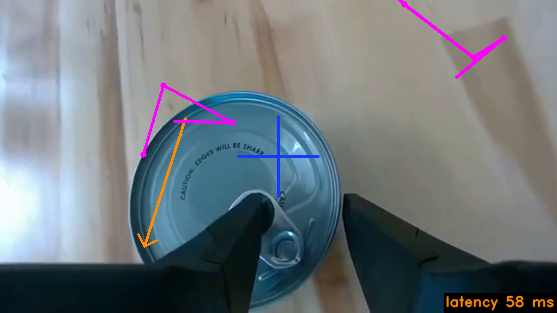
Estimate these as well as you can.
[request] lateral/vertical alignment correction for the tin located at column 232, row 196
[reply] 2.9 cm to the left, then 0.3 cm up
